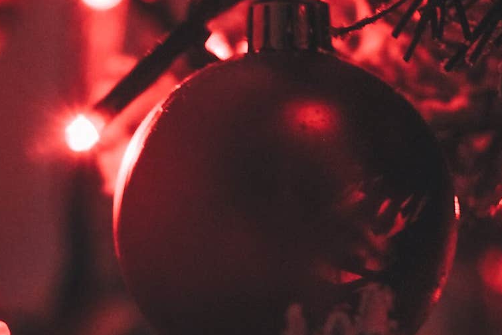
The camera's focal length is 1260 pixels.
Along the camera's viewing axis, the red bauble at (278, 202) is 210 mm out.
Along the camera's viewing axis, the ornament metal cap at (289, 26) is 229 mm out.
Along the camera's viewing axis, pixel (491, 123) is 295 mm out.
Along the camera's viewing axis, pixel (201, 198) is 212 mm out.
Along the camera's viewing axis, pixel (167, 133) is 218 mm out.
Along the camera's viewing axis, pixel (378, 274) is 213 mm out.
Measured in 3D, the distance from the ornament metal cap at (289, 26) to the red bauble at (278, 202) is 36 mm.
